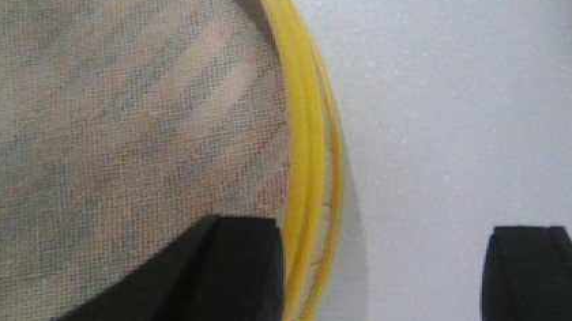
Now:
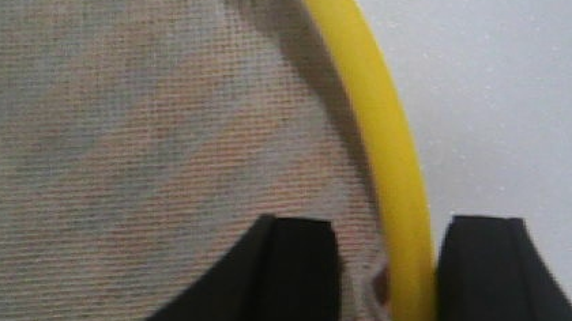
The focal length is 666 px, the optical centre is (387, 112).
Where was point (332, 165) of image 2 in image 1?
[260, 59]
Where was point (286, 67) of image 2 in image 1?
[227, 1]
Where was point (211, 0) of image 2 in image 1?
out of view
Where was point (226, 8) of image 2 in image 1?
out of view
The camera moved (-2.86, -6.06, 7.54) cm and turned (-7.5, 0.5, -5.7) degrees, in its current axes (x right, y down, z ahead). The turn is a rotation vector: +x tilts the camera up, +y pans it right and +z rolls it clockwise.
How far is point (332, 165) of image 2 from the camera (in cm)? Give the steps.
In image 1: (260, 59)
Lens distortion: small
Corrected for the turn = (260, 59) rotated by (7.5, -0.5, 5.7) degrees = (262, -43)
Shift in y = -43 - 165 = -208 px
Pixels from centre = -43 - 112 = -155 px
Depth = (focal length · move down - pixels from centre · move ahead) / shift = (666 · (-6.06) - (-155) · 7.54) / (-208) = (-4035.96 - (-1168.7)) / (-208) = -2867.26 / (-208) = 13.8 cm
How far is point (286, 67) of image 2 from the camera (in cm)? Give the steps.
In image 1: (227, 1)
Lens distortion: small
Corrected for the turn = (227, 1) rotated by (7.5, -0.5, 5.7) degrees = (232, -108)
Shift in y = -108 - 67 = -175 px
Pixels from centre = -108 - 112 = -220 px
Depth = (focal length · move down - pixels from centre · move ahead) / shift = (666 · (-6.06) - (-220) · 7.54) / (-175) = (-4035.96 - (-1658.8)) / (-175) = -2377.16 / (-175) = 13.6 cm
